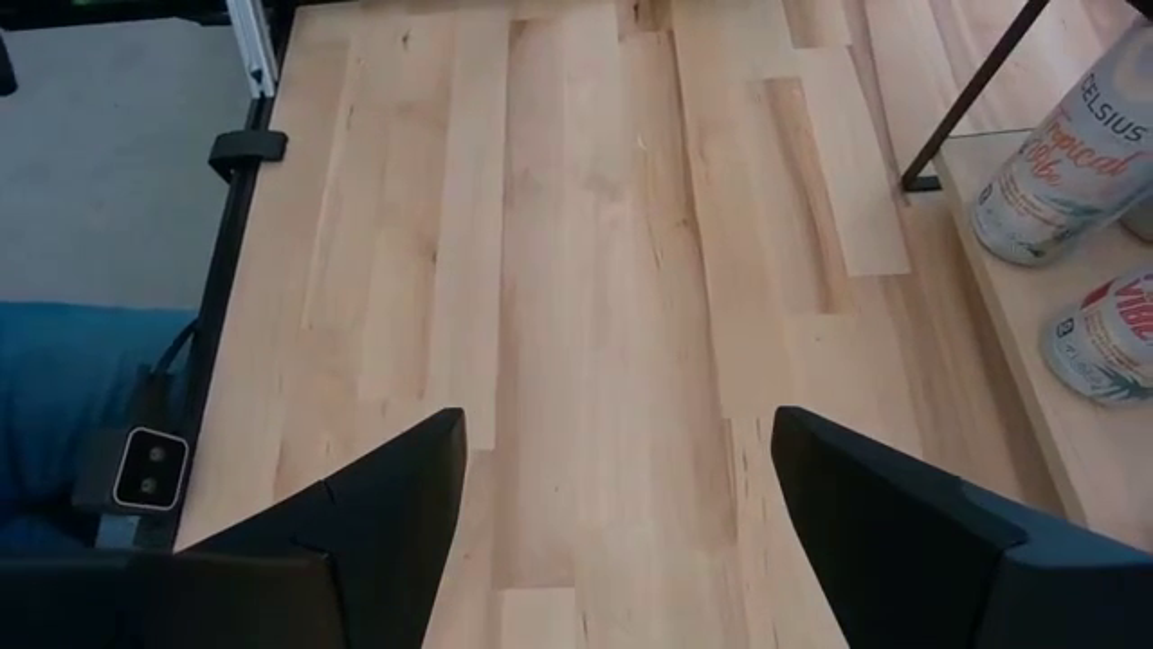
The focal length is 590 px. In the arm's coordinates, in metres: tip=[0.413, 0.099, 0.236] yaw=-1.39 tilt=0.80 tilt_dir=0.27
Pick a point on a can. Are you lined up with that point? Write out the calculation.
Can: pixel (1074, 177)
Going straight down, the gripper lands at: (632, 546)
Gap right in the image ~ 0.224 m
Gap up in the image ~ 0.161 m
Image right, in the arm's axes = (cos(yaw), sin(yaw)) = (cos(-1.39), sin(-1.39)) = (0.180, -0.984)
Image up, in the arm's axes = (-sin(yaw), cos(yaw)) = (0.984, 0.180)
Move = gap right * image right + gap up * image up = 0.224 * (0.180, -0.984) + 0.161 * (0.984, 0.180) = (0.199, -0.191) m
Goal = tip + move = (0.413, 0.099) + (0.199, -0.191) = (0.612, -0.092) m
Length of the move = sqrt(0.199**2 + (-0.191)**2) = 0.276 m
Lined up (within 0.02 m)? 0.276 >= 0.02, so no
